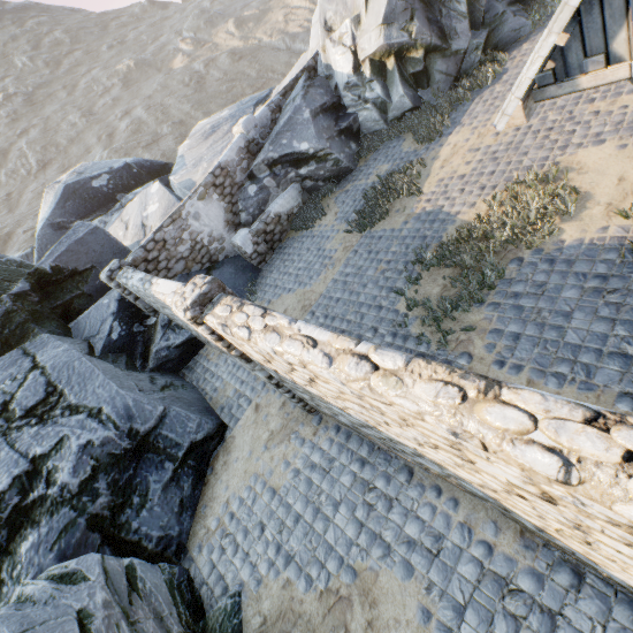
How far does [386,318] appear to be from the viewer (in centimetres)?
739

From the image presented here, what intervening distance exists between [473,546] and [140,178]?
20.0 metres

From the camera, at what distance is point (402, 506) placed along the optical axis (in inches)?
200

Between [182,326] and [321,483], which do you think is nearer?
[321,483]

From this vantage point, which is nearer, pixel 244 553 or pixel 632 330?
pixel 632 330

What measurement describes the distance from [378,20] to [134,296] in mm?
11116

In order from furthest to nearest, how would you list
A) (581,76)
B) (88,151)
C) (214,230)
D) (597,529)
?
(88,151), (214,230), (581,76), (597,529)

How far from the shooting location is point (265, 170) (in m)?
12.1

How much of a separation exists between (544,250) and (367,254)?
3857mm

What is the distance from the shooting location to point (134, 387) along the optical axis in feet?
25.4

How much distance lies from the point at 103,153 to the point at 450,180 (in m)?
44.6

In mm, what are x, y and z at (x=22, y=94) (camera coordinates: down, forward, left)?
(-37399, 60315, 49622)

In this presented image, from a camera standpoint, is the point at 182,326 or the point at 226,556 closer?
the point at 226,556

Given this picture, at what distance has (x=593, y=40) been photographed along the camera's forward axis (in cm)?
307

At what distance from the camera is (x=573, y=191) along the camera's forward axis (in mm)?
6422

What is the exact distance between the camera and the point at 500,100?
979cm

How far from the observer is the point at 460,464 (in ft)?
10.4

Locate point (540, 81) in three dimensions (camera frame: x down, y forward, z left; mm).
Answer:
(-2260, 3491, -2146)

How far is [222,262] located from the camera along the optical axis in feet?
38.8

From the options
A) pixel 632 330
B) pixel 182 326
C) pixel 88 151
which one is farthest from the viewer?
pixel 88 151

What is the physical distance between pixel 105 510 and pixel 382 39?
46.3 feet

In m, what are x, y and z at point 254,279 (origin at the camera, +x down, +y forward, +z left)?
(-1.20, 11.68, 1.97)

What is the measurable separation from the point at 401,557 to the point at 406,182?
8.28m
